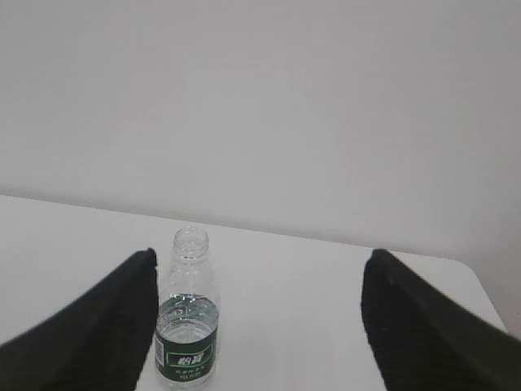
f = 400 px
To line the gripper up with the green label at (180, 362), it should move 0.069 m left and 0.231 m down.
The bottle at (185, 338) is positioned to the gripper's left.
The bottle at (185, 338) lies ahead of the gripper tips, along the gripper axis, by 0.171 m.
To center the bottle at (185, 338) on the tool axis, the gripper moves 0.063 m left and 0.204 m down.
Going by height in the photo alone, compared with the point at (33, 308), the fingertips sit higher.
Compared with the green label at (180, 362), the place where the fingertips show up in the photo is higher.
